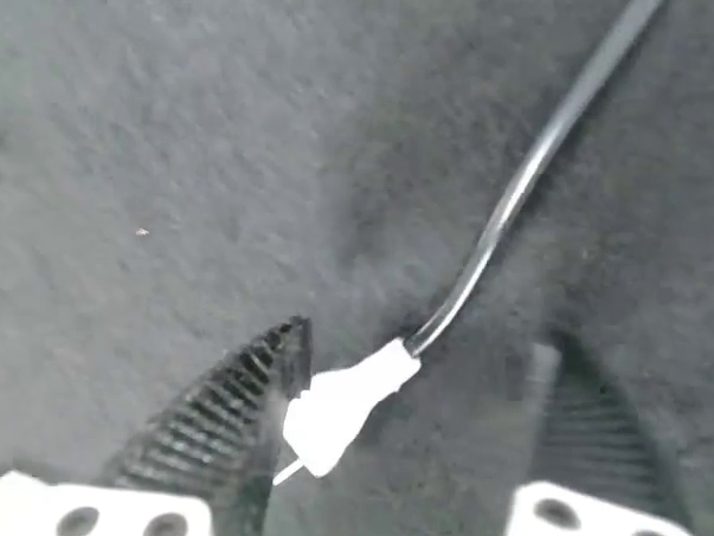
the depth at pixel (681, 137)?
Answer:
Depth: 103 mm.
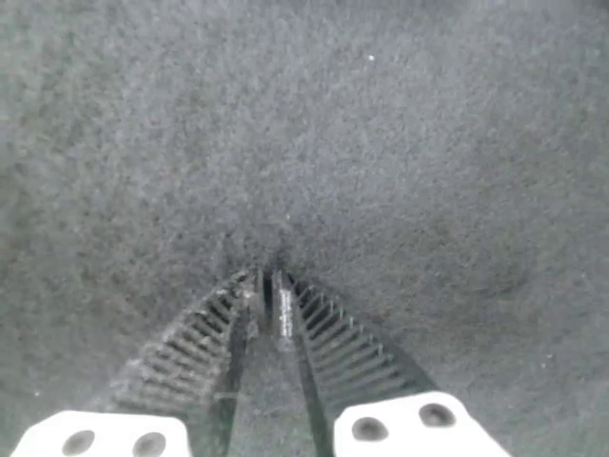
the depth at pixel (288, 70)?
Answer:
Depth: 99 mm.
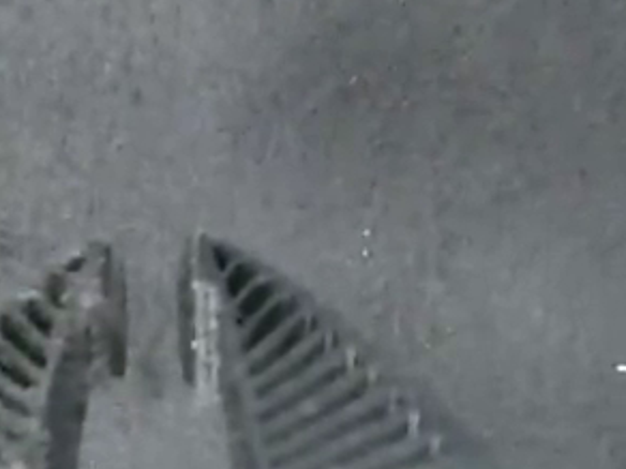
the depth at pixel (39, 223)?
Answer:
Depth: 160 mm.
